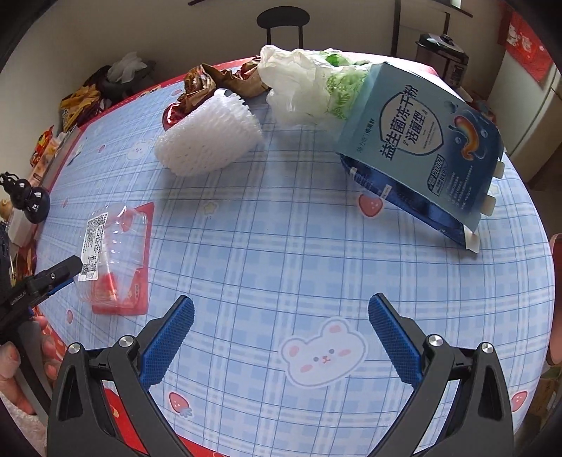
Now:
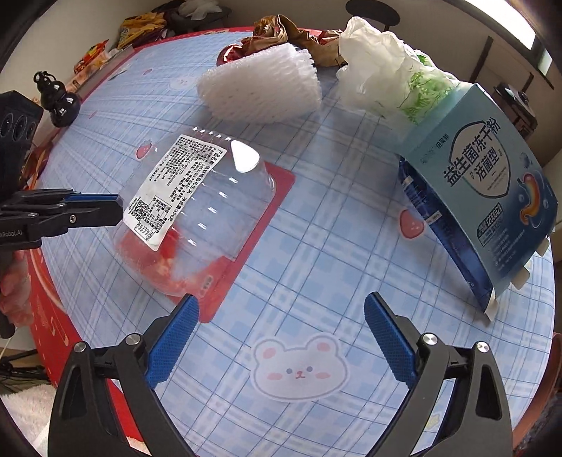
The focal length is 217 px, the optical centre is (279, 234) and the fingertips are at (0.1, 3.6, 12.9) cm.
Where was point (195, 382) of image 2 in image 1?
[243, 399]
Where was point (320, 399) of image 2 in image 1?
[351, 373]
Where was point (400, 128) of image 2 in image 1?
[334, 127]
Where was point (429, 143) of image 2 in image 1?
[359, 132]
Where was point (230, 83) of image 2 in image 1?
[182, 143]
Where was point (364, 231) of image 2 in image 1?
[333, 225]
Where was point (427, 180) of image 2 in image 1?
[368, 163]
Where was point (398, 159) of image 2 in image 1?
[339, 156]
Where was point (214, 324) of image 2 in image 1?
[241, 345]
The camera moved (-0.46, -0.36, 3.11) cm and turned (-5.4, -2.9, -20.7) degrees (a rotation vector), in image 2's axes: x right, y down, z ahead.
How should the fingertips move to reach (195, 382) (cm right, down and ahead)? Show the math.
Same point in image 1: (243, 399)
Lens distortion: large, but it has little effect on this depth
Corrected for the turn = (243, 399) rotated by (5.4, 2.9, 20.7) degrees = (207, 348)
Parallax in y = 348 - 382 = -34 px
Pixels from centre = 348 - 234 = 114 px
Depth = (focal length · move down - pixels from centre · move ahead) / parallax = (217 · (-0.36) - 114 · 3.11) / (-34) = (-78.12 - 354.54) / (-34) = -432.66 / (-34) = 12.7 cm
Right of the camera ≈ -6.4 cm
Down from the camera ≈ 11.3 cm
From the fingertips = (right, down, depth) - fingertips = (-6.4, 11.3, 12.7) - (0.1, 3.6, 12.9) = (-6.5, 7.7, -0.2) cm
Would the fingertips close on that exact spot? no
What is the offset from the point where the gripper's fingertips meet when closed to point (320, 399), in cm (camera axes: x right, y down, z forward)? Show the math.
Same point in image 1: (351, 373)
Lens distortion: too large to triangulate
Depth by eye ≈ 11.9 cm
Right of the camera ≈ 2.9 cm
Down from the camera ≈ 11.8 cm
From the fingertips = (right, down, depth) - fingertips = (2.9, 11.8, 11.9) - (0.1, 3.6, 12.9) = (2.8, 8.2, -1.0) cm
Would the fingertips close on that exact spot? no
